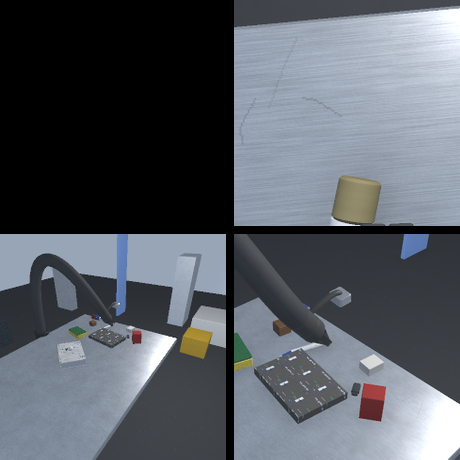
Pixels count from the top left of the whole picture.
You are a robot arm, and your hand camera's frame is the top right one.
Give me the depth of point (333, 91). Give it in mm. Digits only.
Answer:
145
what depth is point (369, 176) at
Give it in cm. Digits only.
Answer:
13.7
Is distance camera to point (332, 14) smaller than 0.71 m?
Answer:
No.
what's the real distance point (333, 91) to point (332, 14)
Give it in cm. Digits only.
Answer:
97.5
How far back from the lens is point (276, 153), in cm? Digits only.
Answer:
14.6
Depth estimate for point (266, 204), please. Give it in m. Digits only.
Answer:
0.144
